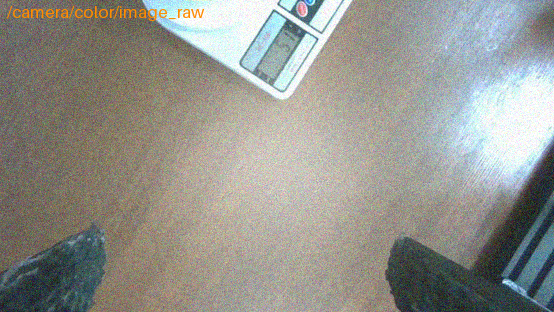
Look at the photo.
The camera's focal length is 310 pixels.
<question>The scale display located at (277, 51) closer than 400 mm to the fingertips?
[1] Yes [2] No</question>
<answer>[1]</answer>
